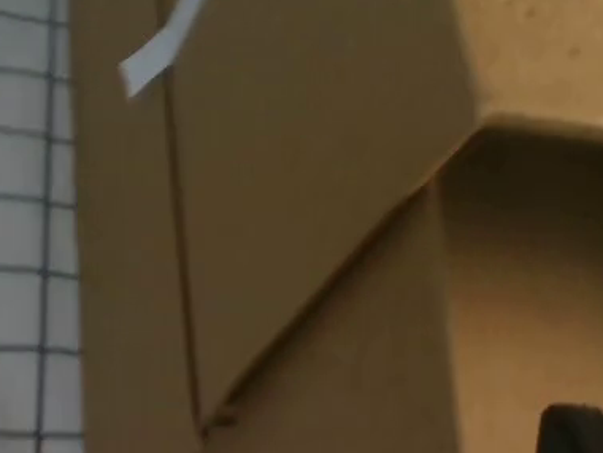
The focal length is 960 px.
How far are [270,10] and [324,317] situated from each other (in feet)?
0.286

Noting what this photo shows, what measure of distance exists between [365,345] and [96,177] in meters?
0.265

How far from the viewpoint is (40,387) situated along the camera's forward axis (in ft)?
1.422

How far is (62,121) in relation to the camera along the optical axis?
520mm

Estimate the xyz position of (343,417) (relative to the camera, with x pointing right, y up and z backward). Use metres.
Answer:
(0.009, -0.043, -0.216)

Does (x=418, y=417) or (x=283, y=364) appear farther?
(x=283, y=364)

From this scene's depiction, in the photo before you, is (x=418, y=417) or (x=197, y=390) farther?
(x=197, y=390)

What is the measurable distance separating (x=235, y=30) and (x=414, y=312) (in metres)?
0.125

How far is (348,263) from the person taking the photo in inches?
8.28

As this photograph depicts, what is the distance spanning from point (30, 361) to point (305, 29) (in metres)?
0.260

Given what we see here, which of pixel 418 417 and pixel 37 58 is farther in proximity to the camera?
pixel 37 58

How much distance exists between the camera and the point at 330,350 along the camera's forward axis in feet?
0.727

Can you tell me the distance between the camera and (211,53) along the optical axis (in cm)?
30.0

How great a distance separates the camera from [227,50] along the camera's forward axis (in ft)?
0.947

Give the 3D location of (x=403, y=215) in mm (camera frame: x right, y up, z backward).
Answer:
(21, 2, -199)

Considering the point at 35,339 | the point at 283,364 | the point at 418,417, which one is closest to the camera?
the point at 418,417

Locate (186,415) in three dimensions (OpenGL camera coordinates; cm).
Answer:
(-3.5, -5.8, -29.2)

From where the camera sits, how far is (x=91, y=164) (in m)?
0.458

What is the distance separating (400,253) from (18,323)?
0.969 feet

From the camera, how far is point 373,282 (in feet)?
0.675

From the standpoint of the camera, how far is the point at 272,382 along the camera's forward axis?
0.827 feet

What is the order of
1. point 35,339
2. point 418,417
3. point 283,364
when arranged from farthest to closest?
point 35,339, point 283,364, point 418,417

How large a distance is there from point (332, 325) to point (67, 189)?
0.306m
